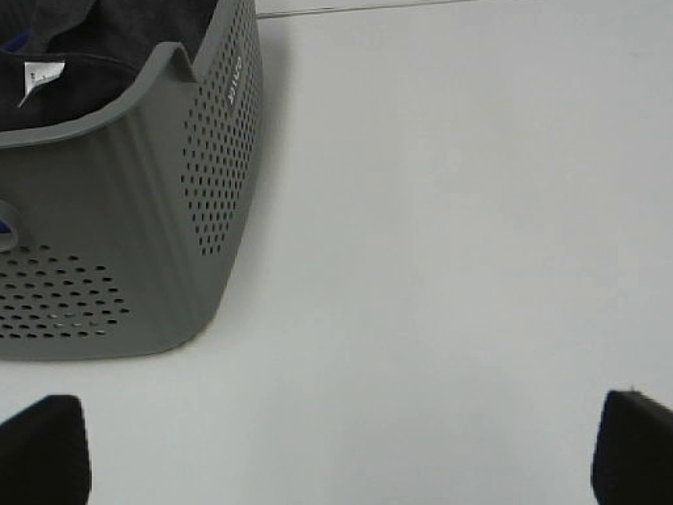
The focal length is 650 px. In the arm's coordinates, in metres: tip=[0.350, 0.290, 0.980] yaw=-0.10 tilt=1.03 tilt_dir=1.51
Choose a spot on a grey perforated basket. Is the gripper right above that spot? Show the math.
Grey perforated basket: at (137, 245)
Where the gripper would land: below the picture
Error right in the picture ~ -0.112 m
Error up in the picture ~ 0.169 m
Picture right, in the arm's axes = (cos(yaw), sin(yaw)) = (cos(-0.10), sin(-0.10)) = (0.995, -0.100)
Picture up, in the arm's axes = (-sin(yaw), cos(yaw)) = (0.100, 0.995)
Move = error right * picture right + error up * picture up = -0.112 * (0.995, -0.100) + 0.169 * (0.100, 0.995) = (-0.095, 0.179) m
Target = tip + move = (0.350, 0.290) + (-0.095, 0.179) = (0.255, 0.469) m
Distance to move = sqrt((-0.095)**2 + 0.179**2) = 0.203 m
Lined up (within 0.02 m)? 0.203 >= 0.02, so no
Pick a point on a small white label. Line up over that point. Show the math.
Small white label: at (41, 75)
Where the gripper would land: below the picture
Error right in the picture ~ -0.206 m
Error up in the picture ~ 0.320 m
Picture right, in the arm's axes = (cos(yaw), sin(yaw)) = (cos(-0.10), sin(-0.10)) = (0.995, -0.100)
Picture up, in the arm's axes = (-sin(yaw), cos(yaw)) = (0.100, 0.995)
Move = error right * picture right + error up * picture up = -0.206 * (0.995, -0.100) + 0.320 * (0.100, 0.995) = (-0.173, 0.339) m
Target = tip + move = (0.350, 0.290) + (-0.173, 0.339) = (0.177, 0.629) m
Distance to move = sqrt((-0.173)**2 + 0.339**2) = 0.381 m
Already lined up (within 0.02 m)? 0.381 >= 0.02, so no
